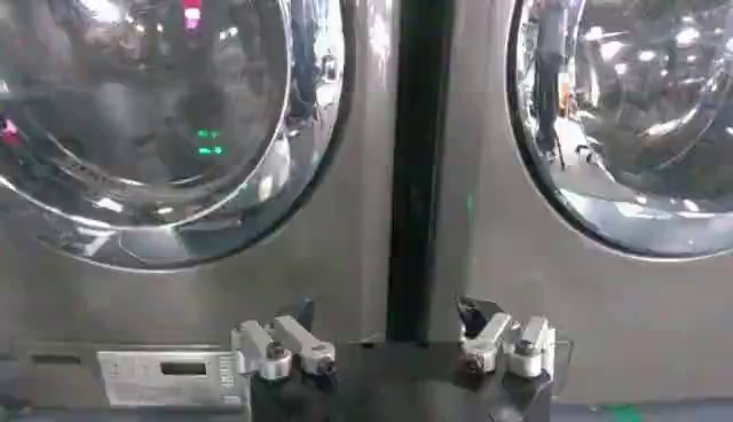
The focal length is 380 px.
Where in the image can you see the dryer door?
(308, 149)

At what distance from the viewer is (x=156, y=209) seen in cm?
77.7

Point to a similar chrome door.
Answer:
(619, 217)
